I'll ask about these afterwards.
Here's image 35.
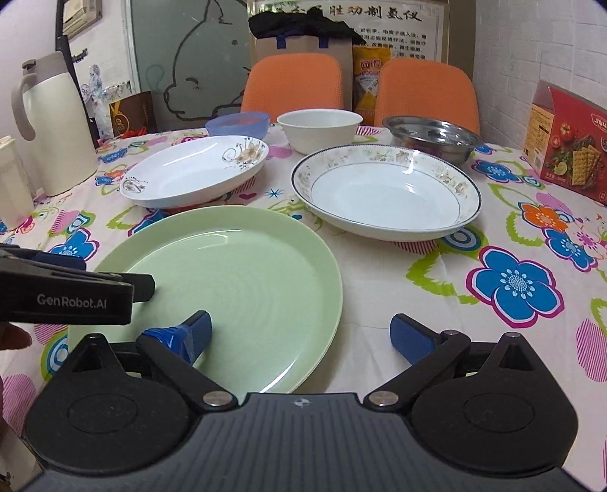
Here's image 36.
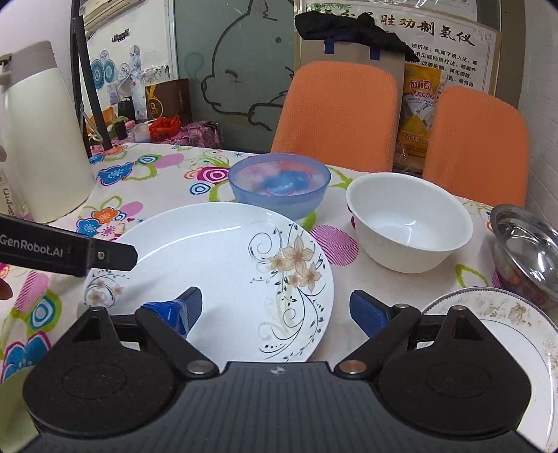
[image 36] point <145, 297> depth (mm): 179
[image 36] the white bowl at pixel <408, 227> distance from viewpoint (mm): 236
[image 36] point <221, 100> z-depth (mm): 1403
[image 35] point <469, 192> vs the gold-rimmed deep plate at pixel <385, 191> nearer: point <469, 192>
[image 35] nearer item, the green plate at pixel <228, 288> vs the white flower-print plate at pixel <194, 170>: green plate
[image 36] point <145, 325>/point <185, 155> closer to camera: point <145, 325>
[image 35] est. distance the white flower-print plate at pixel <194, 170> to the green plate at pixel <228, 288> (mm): 226
